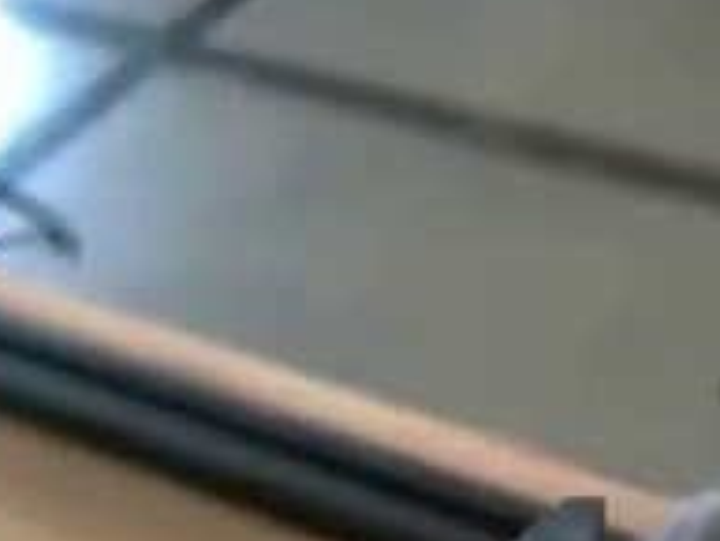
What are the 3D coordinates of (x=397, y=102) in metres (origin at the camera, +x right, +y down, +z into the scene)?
(0.066, -0.254, 1.907)

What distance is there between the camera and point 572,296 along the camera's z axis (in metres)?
1.543

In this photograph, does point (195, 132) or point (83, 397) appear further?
point (195, 132)

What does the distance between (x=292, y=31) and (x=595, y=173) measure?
62.4 cm

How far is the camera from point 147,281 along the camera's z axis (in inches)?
66.82

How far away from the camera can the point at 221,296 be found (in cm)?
165.0

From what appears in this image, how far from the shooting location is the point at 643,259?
61.97 inches

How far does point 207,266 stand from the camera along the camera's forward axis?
1.697 meters

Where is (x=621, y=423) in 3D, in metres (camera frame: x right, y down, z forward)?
(0.302, 0.176, 1.382)

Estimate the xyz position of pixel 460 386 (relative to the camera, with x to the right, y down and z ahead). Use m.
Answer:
(0.124, 0.138, 1.469)

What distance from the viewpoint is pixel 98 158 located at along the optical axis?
1908 mm

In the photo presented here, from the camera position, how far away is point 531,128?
71.35 inches

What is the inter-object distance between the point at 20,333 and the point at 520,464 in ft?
0.442

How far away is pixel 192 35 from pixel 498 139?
59.5 centimetres

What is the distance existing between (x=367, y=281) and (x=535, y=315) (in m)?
0.231

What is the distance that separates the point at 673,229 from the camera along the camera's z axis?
5.273ft

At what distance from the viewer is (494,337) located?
151.6 cm

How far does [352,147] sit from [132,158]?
0.316m

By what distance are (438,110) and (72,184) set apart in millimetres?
527
